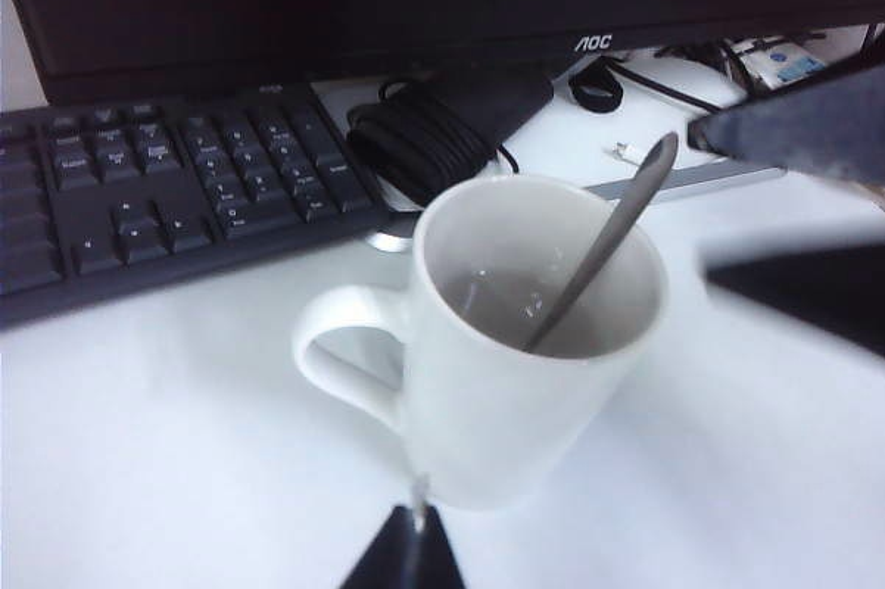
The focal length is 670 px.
hmm, the keyboard at (162, 193)... left of my hand or right? -> Left.
Tell me how much farther the gripper must advance to line up with the keyboard at (162, 193). -> 24.0cm.
